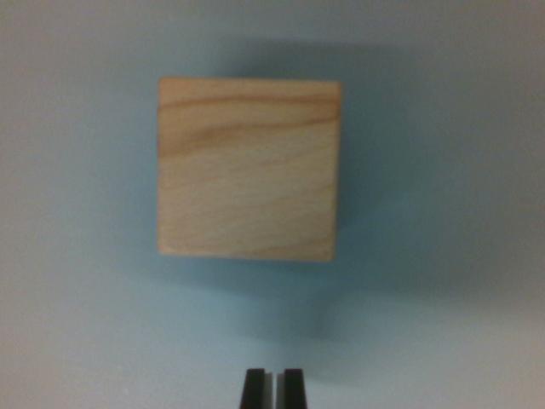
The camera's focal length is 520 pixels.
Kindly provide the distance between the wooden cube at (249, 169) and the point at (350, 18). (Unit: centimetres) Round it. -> 7 centimetres
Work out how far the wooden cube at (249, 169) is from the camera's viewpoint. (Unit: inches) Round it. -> 5 inches
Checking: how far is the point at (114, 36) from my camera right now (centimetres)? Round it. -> 17 centimetres
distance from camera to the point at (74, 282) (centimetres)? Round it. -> 17 centimetres
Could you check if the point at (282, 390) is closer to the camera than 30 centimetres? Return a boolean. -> true
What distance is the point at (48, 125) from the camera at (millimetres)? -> 169 millimetres
